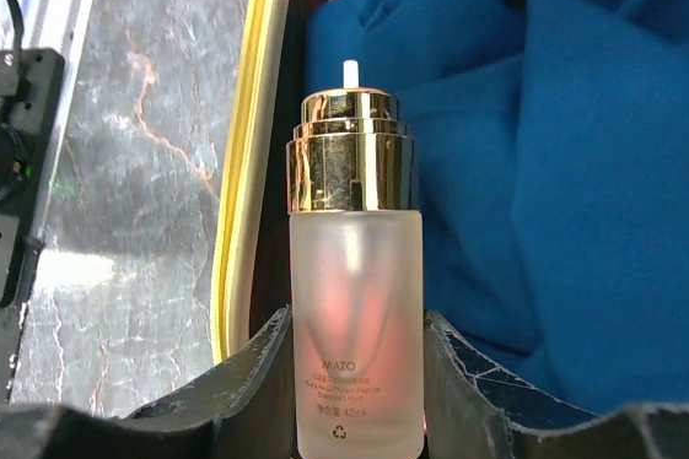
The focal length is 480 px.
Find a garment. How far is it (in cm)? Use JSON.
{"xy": [581, 100], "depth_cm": 13.8}
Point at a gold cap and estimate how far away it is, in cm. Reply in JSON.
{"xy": [349, 150], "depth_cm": 11.8}
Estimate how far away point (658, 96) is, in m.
0.129
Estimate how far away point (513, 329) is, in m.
0.144
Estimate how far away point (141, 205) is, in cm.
33.2
